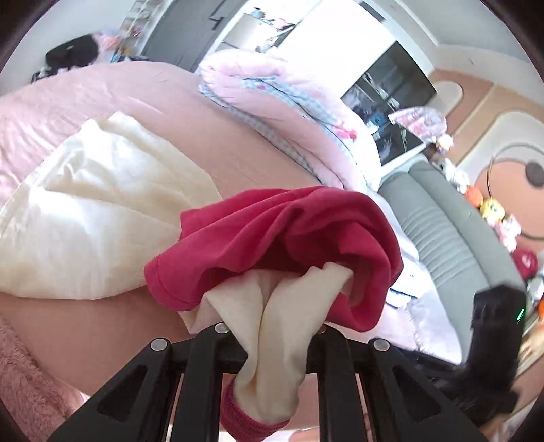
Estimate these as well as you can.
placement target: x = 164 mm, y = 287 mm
Tell me how far into the scene the pink bed at (221, 136) sits, measured from the camera. [mm] No need to be exact.
Somewhere near 560 mm.
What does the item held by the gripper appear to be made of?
It appears to be made of soft fabric.
Say which is more distant from the camera: point (284, 61) or the grey padded headboard at (441, 220).
That would be the grey padded headboard at (441, 220).
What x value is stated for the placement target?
164 mm
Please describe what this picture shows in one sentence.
A black gripper holds a piece of red and cream cloth above a bed with pink bedding, with a cream cloth lying to the left and soft toys visible on the right.
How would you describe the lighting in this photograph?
Bright and fairly even.
In this picture, how far from the camera is point (427, 147)? [mm] No need to be exact.
About 1473 mm.
What's the depth to point (409, 95)? [mm] No need to be exact.
I'd say 1657 mm.
